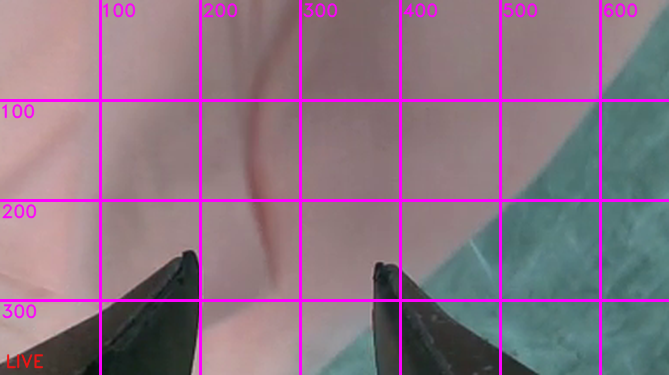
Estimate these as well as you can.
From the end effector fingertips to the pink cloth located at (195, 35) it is 0.077 metres.
